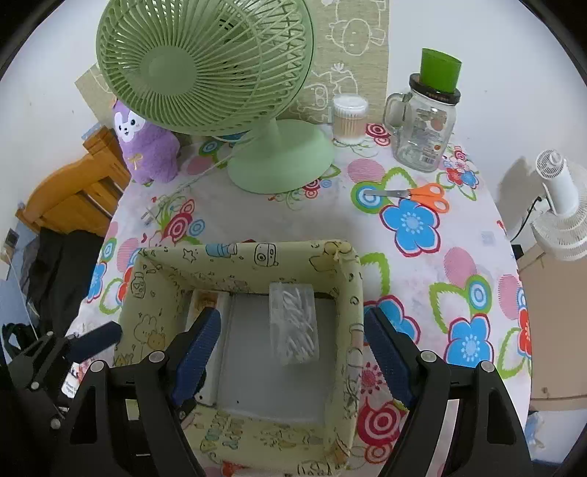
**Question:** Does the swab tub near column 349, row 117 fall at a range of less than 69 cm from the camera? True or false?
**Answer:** true

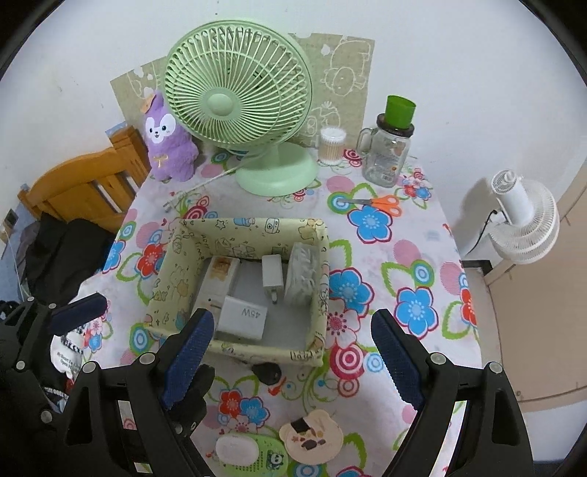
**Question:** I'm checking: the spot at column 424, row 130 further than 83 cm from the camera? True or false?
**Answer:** false

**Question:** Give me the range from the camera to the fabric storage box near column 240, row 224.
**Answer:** Depth: 27.1 cm.

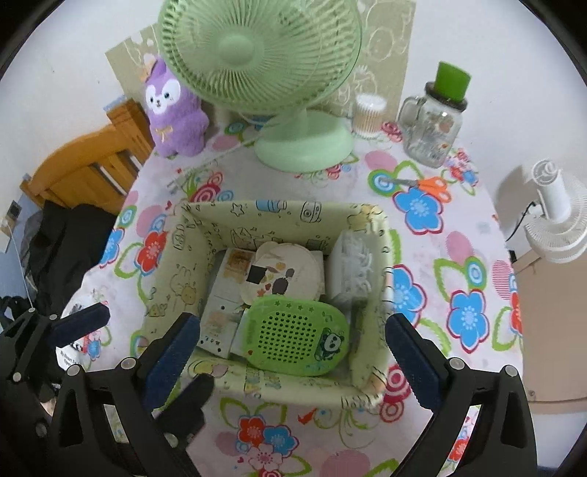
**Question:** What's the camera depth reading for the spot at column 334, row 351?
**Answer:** 18.3 cm.

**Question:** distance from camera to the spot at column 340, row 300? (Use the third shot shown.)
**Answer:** It's roughly 18.1 cm from the lens.

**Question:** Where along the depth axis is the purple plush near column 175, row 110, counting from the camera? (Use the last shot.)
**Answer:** 30.4 cm.

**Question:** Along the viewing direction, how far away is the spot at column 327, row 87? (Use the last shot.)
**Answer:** Depth: 19.3 cm.

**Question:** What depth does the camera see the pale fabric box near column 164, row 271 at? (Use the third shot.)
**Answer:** Around 18.1 cm.

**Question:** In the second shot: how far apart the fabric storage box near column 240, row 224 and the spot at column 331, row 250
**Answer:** It's about 15.7 cm.

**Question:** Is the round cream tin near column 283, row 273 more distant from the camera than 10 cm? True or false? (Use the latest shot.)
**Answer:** true

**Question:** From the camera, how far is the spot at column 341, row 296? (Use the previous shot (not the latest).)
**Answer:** About 31.7 cm from the camera.

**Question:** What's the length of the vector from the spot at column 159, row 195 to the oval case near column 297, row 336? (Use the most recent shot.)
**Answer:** About 34.7 cm, straight-line.

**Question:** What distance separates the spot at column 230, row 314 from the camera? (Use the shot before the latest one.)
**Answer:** The camera is 25.8 cm from the spot at column 230, row 314.

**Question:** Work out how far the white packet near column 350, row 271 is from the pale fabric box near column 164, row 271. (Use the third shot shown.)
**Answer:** Approximately 16.1 cm.

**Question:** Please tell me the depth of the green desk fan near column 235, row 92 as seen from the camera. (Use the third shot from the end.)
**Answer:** That's 14.3 cm.

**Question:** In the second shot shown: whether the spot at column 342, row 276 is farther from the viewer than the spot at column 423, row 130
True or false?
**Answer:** false

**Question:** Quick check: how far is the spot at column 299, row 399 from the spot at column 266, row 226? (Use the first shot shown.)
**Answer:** 20.8 cm or so.

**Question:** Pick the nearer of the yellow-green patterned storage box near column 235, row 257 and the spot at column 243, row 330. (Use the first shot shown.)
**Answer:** The yellow-green patterned storage box near column 235, row 257, it seems.

